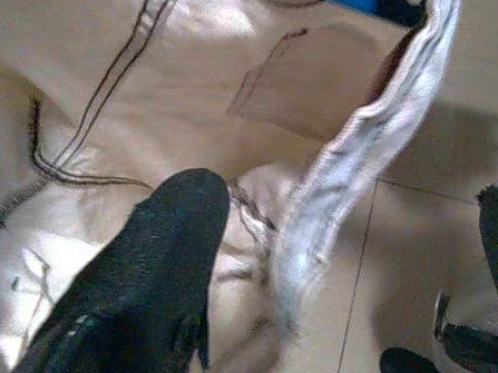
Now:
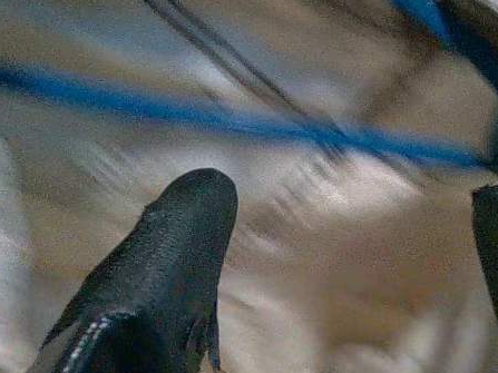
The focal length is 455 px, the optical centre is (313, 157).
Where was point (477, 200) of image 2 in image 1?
on the gripper
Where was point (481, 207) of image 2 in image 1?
on the gripper
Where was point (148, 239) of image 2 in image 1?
on the gripper
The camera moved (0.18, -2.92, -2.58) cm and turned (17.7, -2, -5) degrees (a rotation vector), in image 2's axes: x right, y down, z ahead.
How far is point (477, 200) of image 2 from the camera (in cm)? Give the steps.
Match in image 1: it moves with the camera, so can't triangulate
Depth by eye ≈ 10.1 cm
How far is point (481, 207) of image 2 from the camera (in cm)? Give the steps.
Match in image 1: it moves with the camera, so can't triangulate
Depth by eye ≈ 9.7 cm
